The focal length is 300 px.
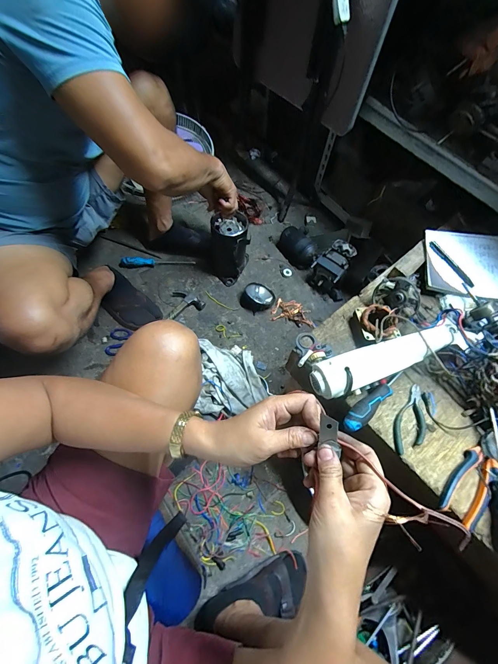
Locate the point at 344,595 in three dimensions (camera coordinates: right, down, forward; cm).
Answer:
(7.4, 20.5, 23.2)

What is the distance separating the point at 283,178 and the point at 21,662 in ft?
4.330

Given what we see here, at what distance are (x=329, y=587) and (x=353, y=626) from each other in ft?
0.098

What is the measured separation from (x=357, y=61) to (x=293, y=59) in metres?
0.437

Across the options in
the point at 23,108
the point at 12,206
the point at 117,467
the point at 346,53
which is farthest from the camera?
the point at 346,53

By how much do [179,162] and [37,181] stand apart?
1.034 feet

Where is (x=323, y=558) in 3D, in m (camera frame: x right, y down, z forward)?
(0.061, 0.185, 0.244)

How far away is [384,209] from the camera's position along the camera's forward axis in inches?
38.96

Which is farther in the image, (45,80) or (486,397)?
(486,397)

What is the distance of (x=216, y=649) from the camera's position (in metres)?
0.370

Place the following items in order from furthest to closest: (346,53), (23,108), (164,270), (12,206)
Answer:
(164,270) > (346,53) > (12,206) > (23,108)

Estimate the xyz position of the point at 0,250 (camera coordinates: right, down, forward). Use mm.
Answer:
(-490, -161, 590)

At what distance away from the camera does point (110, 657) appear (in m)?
0.243

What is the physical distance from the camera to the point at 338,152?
1087 mm

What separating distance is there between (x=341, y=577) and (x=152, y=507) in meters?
0.312

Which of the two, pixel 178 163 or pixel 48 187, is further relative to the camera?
pixel 48 187

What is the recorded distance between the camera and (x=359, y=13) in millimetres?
731

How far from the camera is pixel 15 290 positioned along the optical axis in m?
0.514

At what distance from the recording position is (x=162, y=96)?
69.2 cm

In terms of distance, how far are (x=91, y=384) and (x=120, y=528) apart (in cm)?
21.3

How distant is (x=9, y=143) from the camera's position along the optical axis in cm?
54.2

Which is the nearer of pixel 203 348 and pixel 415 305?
pixel 415 305

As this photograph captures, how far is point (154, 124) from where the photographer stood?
20.25 inches
